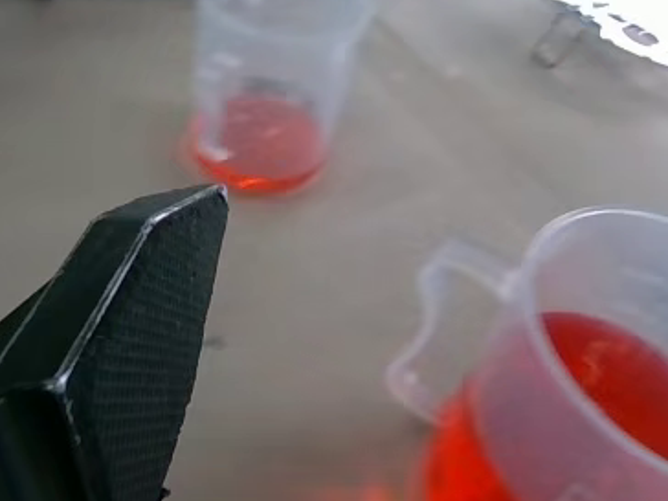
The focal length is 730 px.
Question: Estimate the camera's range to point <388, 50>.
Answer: 42.0 centimeters

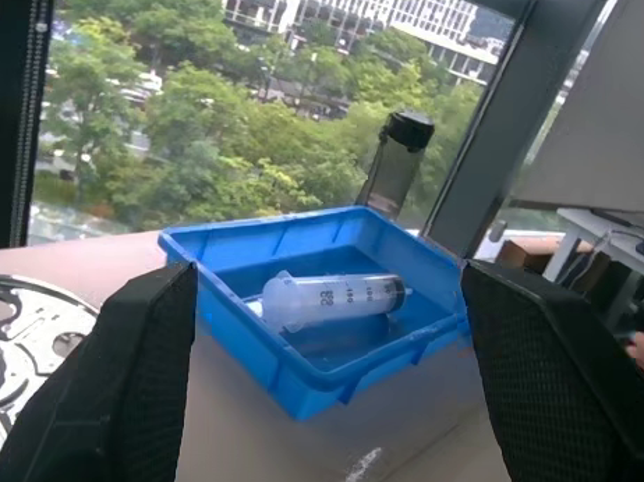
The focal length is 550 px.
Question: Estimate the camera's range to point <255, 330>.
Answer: 43.6 centimeters

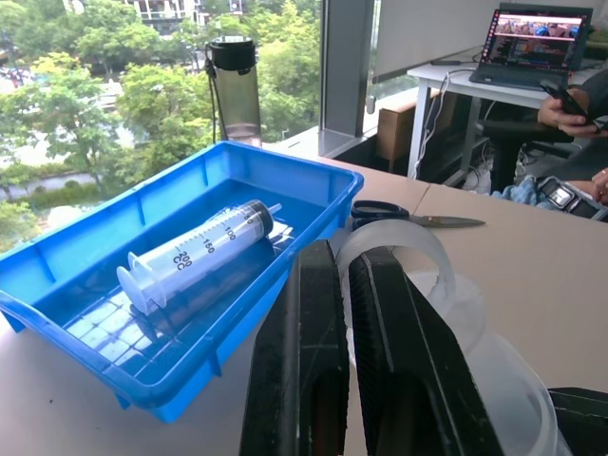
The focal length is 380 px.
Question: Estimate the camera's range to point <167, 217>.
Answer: 49.1 centimeters

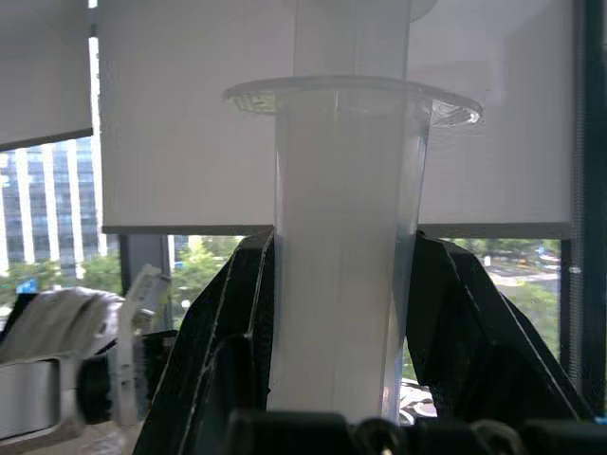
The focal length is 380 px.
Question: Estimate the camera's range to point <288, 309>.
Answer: 9.0 centimeters

